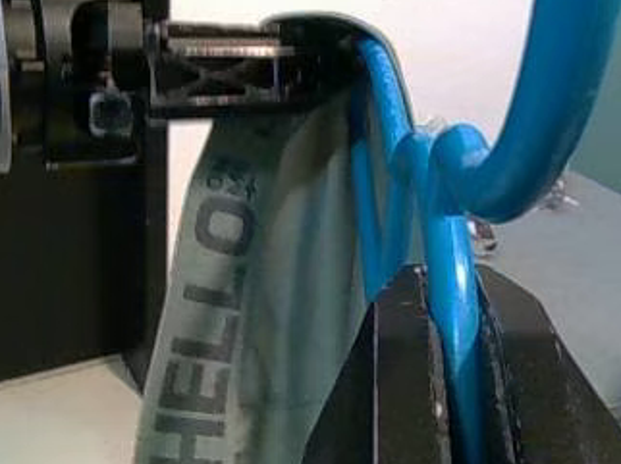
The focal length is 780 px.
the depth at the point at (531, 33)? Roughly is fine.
7 centimeters.
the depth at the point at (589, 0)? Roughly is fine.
6 centimeters.
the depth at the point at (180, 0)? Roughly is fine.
104 centimeters.
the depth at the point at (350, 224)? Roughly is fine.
20 centimeters.
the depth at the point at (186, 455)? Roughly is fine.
20 centimeters.
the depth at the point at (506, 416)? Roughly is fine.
7 centimeters.
